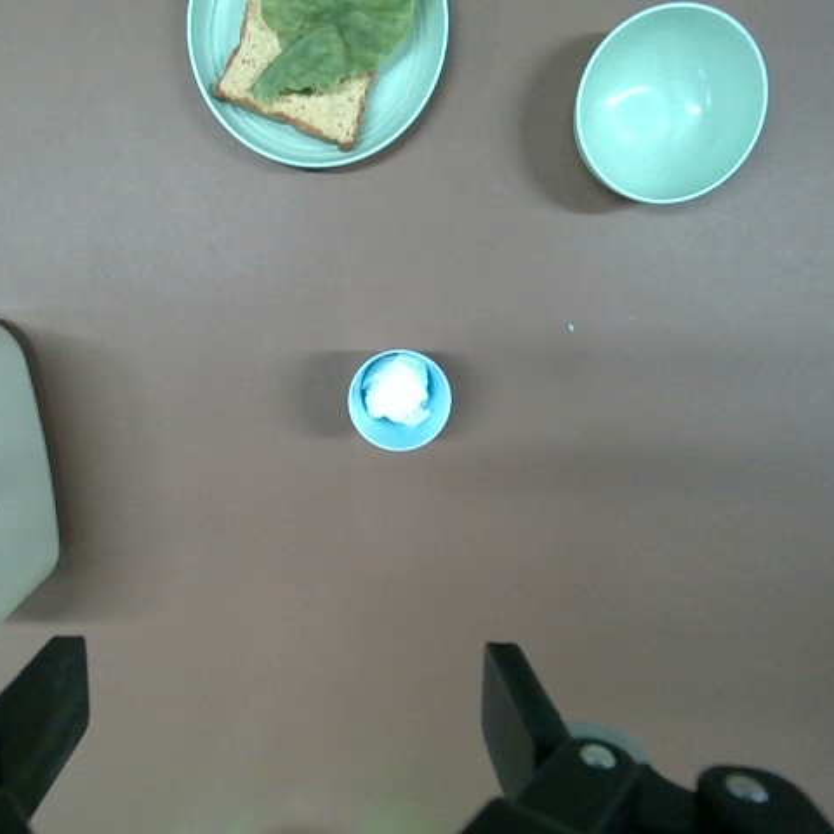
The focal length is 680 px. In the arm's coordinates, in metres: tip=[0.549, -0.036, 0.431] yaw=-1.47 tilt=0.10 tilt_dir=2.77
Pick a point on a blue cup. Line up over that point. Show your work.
Blue cup: at (400, 400)
Spot straight below the gripper: (339, 408)
Offset right in the picture: about 0.051 m
Offset up in the picture: about 0.012 m
Picture right, in the arm's axes = (cos(yaw), sin(yaw)) = (cos(-1.47), sin(-1.47)) = (0.101, -0.995)
Picture up, in the arm's axes = (-sin(yaw), cos(yaw)) = (0.995, 0.101)
Move = offset right * picture right + offset up * picture up = 0.051 * (0.101, -0.995) + 0.012 * (0.995, 0.101) = (0.017, -0.050) m
New position = tip + move = (0.549, -0.036) + (0.017, -0.050) = (0.566, -0.086) m
Distance to move = sqrt(0.017^2 + (-0.050)^2) = 0.053 m
Already lined up (within 0.02 m)? 0.053 >= 0.02, so no
